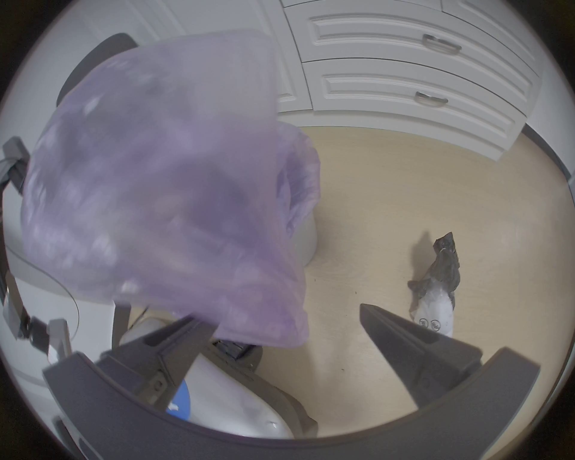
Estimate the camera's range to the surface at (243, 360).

9.3 inches

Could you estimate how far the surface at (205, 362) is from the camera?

6.3 inches

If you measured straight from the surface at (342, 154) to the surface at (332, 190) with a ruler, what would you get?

6.1 inches

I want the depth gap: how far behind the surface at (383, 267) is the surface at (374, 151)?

4.6 inches

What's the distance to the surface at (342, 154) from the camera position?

18.8 inches

